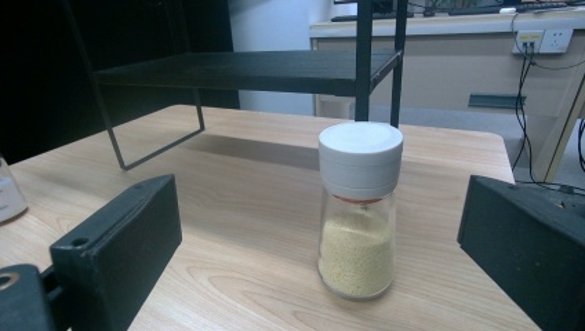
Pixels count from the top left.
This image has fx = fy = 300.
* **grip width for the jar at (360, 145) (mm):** 58
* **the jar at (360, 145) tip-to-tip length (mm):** 151
